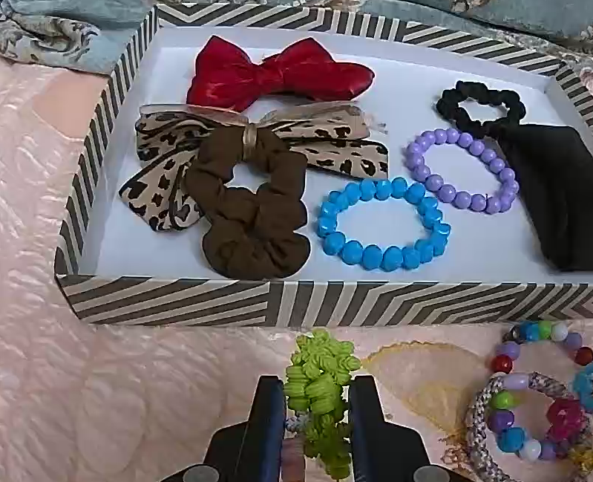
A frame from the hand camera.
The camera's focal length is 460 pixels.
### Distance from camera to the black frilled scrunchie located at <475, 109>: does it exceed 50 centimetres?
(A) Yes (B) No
B

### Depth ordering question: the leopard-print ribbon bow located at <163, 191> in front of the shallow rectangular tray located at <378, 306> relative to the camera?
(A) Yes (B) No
B

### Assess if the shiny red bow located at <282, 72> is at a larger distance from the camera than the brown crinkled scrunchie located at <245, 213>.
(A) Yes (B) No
A

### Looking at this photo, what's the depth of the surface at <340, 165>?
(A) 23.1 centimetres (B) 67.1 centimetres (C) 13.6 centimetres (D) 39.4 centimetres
A

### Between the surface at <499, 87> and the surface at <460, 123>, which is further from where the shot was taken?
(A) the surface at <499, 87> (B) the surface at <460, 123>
A

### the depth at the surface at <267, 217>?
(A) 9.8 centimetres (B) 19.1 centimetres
B

